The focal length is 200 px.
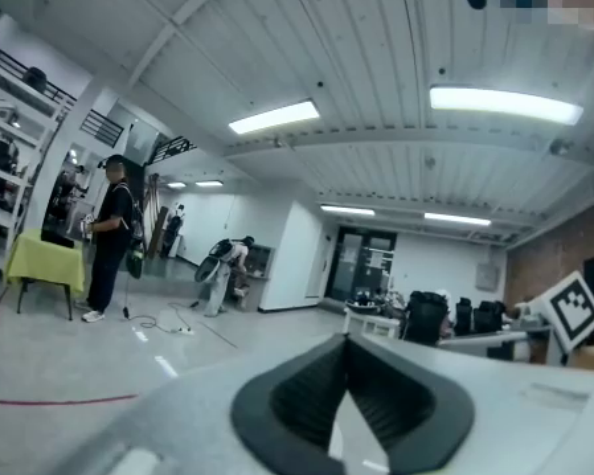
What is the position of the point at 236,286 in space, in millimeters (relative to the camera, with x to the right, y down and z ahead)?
(-1239, 975, 3990)

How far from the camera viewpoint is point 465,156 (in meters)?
1.987

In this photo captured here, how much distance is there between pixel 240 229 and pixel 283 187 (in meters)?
1.492

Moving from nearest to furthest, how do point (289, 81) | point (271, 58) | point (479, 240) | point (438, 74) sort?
point (438, 74) → point (271, 58) → point (289, 81) → point (479, 240)

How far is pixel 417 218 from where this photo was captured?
14.016ft

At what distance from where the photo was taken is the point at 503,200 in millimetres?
2289

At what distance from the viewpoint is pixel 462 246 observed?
412.6 cm

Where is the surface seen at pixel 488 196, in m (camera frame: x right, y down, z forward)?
(3.370, -0.764, 2.507)

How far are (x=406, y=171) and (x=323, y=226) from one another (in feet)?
9.409

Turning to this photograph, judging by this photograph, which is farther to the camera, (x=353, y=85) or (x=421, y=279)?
(x=421, y=279)

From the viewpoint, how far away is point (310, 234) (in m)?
5.006

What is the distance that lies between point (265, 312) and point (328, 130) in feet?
11.907

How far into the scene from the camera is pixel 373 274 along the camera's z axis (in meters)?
5.045

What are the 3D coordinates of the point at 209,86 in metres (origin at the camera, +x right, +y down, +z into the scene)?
(-1.257, -1.999, 2.299)

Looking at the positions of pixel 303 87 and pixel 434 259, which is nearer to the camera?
pixel 303 87

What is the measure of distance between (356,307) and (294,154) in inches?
100.02

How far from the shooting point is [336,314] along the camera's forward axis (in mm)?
5315

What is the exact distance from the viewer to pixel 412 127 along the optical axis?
196.3 cm

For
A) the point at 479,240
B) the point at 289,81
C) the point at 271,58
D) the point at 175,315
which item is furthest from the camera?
the point at 479,240

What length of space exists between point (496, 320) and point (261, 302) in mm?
4059

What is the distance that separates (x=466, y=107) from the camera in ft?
3.425

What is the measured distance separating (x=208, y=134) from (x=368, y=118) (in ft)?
9.710

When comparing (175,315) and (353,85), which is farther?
(175,315)
